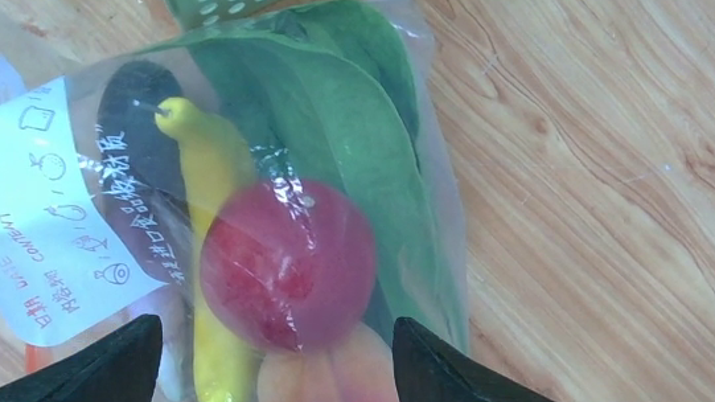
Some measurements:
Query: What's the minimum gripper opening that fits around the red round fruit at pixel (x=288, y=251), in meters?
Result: 0.072 m
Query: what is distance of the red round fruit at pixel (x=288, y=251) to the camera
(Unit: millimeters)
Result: 199 mm
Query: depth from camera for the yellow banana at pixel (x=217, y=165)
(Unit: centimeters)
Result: 20.8 cm
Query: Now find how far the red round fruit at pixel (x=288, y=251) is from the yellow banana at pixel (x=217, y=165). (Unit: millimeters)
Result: 46 mm
